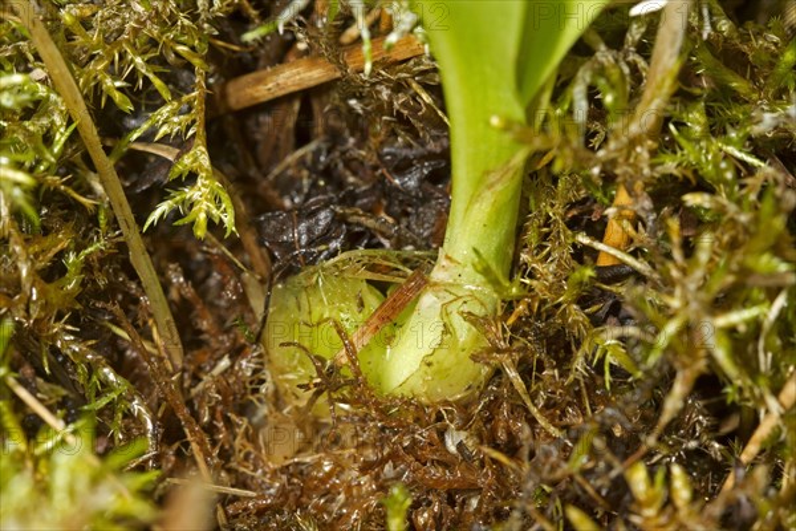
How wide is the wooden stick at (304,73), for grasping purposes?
0.2 cm or so.

